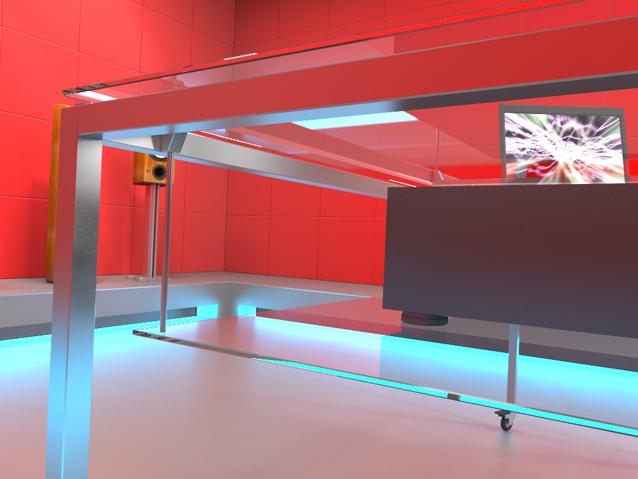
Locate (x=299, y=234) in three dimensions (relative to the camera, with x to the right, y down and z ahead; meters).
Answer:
(-0.16, -0.04, 4.50)

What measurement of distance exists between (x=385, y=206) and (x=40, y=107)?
2399 millimetres

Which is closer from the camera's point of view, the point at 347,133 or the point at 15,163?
the point at 347,133

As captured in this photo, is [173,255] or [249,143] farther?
[173,255]

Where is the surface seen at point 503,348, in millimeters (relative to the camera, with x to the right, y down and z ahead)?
(170, 101, 510)

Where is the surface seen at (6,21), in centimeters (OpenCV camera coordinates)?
(-186, -130, 329)

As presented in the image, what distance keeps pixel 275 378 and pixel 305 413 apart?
45 centimetres

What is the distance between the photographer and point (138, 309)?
320cm

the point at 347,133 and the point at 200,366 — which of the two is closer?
the point at 347,133

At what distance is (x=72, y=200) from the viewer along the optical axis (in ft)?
1.49

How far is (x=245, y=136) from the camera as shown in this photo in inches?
24.4

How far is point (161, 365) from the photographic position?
2.39 m

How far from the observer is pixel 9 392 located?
190 centimetres

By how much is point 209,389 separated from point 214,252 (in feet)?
9.40

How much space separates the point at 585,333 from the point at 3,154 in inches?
138

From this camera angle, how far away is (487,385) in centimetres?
37

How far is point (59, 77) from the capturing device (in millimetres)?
3581

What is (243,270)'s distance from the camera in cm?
481

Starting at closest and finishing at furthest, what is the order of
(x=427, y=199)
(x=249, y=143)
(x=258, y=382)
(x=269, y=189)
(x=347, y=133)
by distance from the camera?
(x=347, y=133), (x=427, y=199), (x=249, y=143), (x=258, y=382), (x=269, y=189)

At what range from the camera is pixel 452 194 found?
23.6 inches

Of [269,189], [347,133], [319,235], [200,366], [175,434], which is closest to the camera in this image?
[347,133]

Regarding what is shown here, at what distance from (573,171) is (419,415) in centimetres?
127

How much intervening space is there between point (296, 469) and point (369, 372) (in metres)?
1.09
